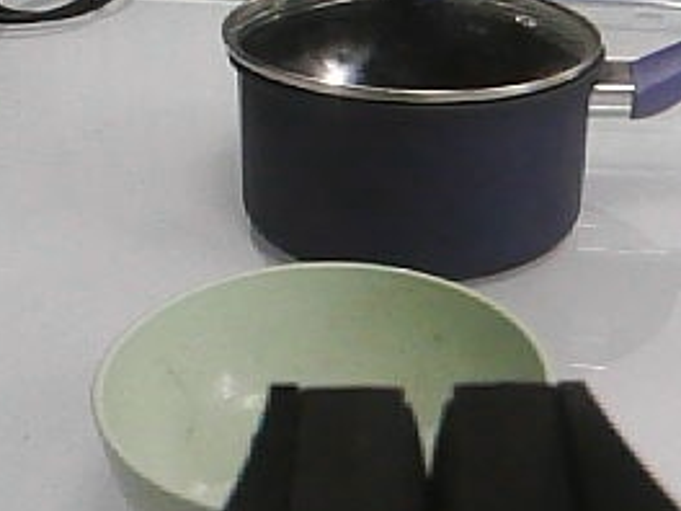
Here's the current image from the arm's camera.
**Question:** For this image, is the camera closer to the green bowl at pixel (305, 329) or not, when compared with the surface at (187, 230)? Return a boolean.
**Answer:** True

